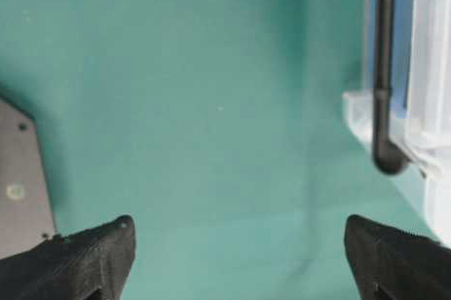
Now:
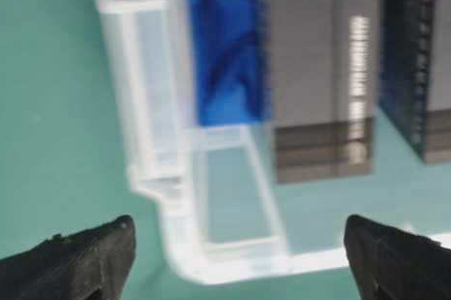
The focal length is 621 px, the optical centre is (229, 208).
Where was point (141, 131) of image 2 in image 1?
[437, 100]
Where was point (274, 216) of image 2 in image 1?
out of view
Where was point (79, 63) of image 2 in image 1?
[265, 55]
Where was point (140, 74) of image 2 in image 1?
[449, 44]
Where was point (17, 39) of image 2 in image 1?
[210, 29]
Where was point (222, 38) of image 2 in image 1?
hidden
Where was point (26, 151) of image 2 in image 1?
[202, 141]
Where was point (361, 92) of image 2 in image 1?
out of view
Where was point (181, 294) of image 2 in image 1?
[325, 288]
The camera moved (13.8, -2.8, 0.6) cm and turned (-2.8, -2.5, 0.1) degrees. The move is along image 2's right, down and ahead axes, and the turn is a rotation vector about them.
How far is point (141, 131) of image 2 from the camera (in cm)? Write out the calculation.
Same point in image 1: (437, 100)
Lens distortion: small
With the camera's turn undone = (437, 100) rotated by (2.8, 2.5, -0.1) degrees = (470, 66)
Shift in x = 470 - 141 = 329 px
Pixels from centre = 470 - 229 = 241 px
Depth = (focal length × move right - pixels from centre × move ahead) / shift = (621 × 13.8 - 241 × 0.6) / 329 = (8569.8 - 144.6) / 329 = 8425.2 / 329 = 25.6 cm
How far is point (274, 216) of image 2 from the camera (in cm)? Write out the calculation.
Same point in image 1: out of view, so can't triangulate
Estimated depth ≈ 32.0 cm
